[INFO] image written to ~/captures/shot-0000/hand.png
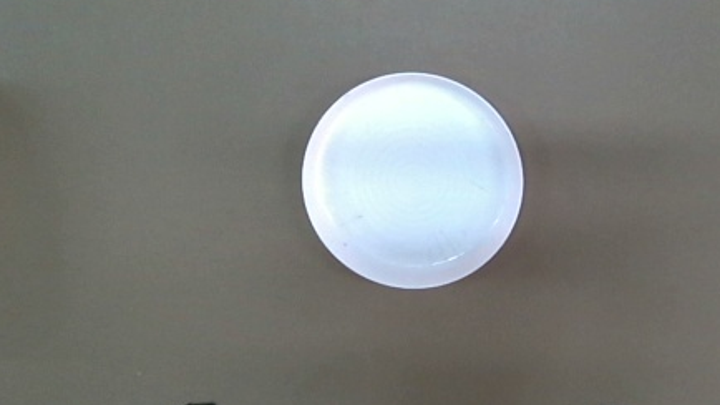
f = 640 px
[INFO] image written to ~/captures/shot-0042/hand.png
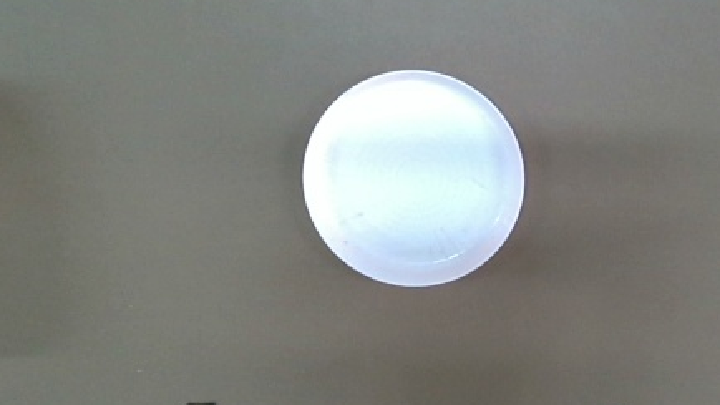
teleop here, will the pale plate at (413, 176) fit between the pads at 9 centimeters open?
no
